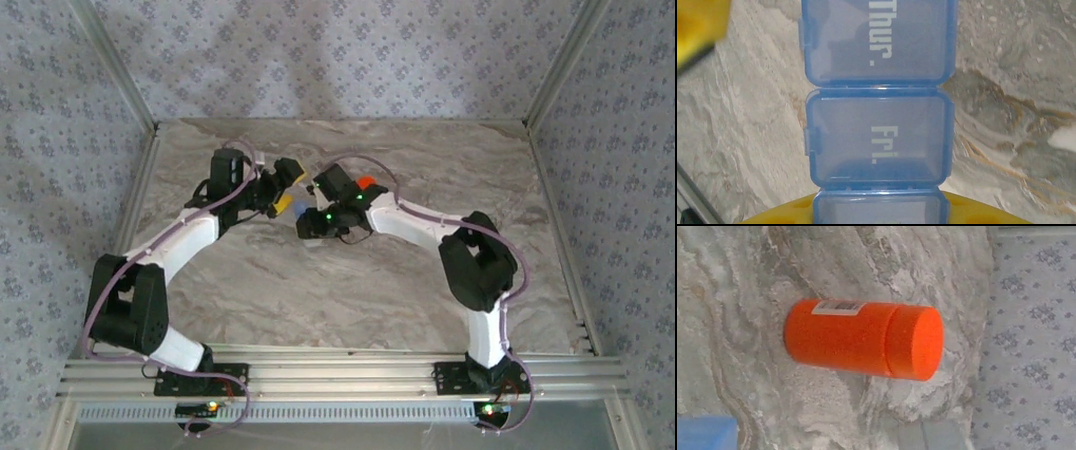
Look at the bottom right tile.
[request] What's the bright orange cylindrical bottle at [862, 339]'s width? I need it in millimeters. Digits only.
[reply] 49
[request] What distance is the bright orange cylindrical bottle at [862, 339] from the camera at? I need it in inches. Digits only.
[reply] 10.4
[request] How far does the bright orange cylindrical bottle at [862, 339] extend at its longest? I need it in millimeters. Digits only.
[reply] 120
